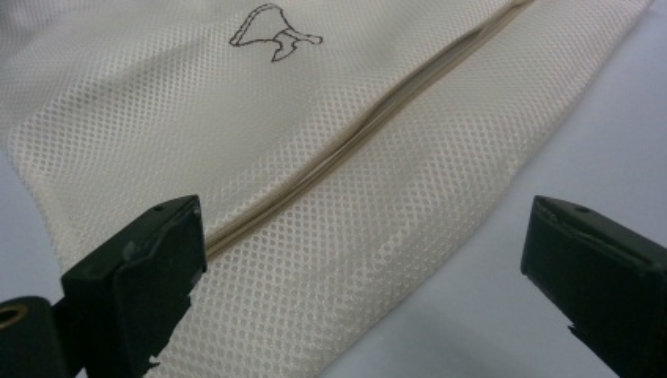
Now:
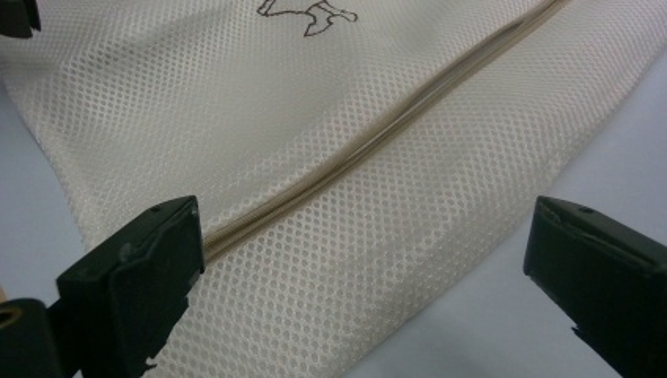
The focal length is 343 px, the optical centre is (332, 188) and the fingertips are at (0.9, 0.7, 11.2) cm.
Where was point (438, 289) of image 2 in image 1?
[399, 294]
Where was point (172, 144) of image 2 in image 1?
[149, 172]
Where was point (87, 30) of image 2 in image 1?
[67, 73]
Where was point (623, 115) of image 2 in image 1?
[580, 111]
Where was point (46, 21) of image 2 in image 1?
[29, 68]
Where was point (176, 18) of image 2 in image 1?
[151, 55]
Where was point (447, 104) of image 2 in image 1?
[406, 114]
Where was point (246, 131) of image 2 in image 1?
[220, 152]
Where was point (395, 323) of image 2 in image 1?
[367, 322]
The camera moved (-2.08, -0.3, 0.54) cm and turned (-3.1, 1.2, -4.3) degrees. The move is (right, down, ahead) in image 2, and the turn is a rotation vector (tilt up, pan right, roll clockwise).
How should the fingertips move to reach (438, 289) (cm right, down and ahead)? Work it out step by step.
In image 1: (399, 294)
Lens distortion: small
Corrected for the turn = (399, 294) rotated by (3.1, -1.2, 4.3) degrees = (383, 278)
Parallax in x = 383 - 438 = -55 px
Pixels from centre = 383 - 332 = 51 px
Depth = (focal length * move right - pixels from centre * move ahead) / parallax = (343 * (-2.08) - 51 * 0.54) / (-55) = (-713.44 - 27.54) / (-55) = -740.98 / (-55) = 13.5 cm
Right of the camera = (x - centre x) * depth / focal length = (438 - 332) * 13.5 / 343 = 4.2 cm
Down from the camera = (y - centre y) * depth / focal length = (289 - 188) * 13.5 / 343 = 4.0 cm
Offset = (right, down, depth) - fingertips = (4.2, 4.0, 13.5) - (0.9, 0.7, 11.2) = (3.3, 3.3, 2.3) cm
Is that point where the fingertips would close? no
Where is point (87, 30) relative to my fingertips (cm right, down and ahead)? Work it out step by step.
In image 1: (67, 73)
Lens distortion: small
Corrected for the turn = (67, 73) rotated by (3.1, -1.2, 4.3) degrees = (60, 29)
Parallax in x = 60 - 87 = -27 px
Pixels from centre = 60 - 332 = -272 px
Depth = (focal length * move right - pixels from centre * move ahead) / parallax = (343 * (-2.08) - (-272) * 0.54) / (-27) = (-713.44 - (-146.88)) / (-27) = -566.56 / (-27) = 21.0 cm
Right of the camera ~ -15.2 cm
Down from the camera ~ -9.8 cm
Offset = (right, down, depth) - fingertips = (-15.2, -9.8, 21.0) - (0.9, 0.7, 11.2) = (-16.1, -10.5, 9.8) cm
Is that point where the fingertips would close? no
